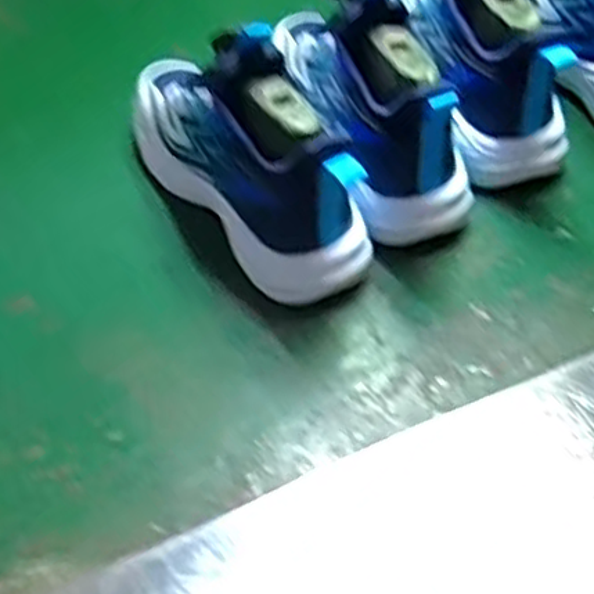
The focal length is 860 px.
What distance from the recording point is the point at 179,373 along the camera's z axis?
49.0cm

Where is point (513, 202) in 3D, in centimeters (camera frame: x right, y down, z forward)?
(14.4, -6.3, 58.0)

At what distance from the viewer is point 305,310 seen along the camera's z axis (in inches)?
20.49

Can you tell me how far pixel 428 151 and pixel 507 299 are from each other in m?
0.101

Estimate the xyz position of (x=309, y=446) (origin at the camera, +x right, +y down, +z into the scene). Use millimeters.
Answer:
(7, 79, 452)

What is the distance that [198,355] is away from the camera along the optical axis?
49.8 cm

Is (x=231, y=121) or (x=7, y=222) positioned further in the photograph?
(x=7, y=222)

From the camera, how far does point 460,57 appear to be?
1.882 ft

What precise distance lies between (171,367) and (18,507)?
0.114 metres

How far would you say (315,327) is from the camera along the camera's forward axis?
0.511m

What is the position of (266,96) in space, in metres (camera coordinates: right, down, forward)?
(-0.017, -0.113, 0.488)

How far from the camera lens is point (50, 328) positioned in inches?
20.23

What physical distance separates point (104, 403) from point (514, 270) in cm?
26.1

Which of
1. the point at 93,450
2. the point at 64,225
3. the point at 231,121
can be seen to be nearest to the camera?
the point at 93,450

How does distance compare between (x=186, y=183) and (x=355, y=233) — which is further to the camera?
(x=186, y=183)

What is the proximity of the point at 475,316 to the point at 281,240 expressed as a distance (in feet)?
0.410

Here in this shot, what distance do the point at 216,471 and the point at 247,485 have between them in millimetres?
19

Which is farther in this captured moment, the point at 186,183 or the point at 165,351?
the point at 186,183

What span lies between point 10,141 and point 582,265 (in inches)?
16.21

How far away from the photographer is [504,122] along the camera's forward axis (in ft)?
1.856

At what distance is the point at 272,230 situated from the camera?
501 millimetres

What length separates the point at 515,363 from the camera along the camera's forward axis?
490mm

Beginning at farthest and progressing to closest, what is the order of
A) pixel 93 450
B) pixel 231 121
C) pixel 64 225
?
pixel 64 225 → pixel 231 121 → pixel 93 450
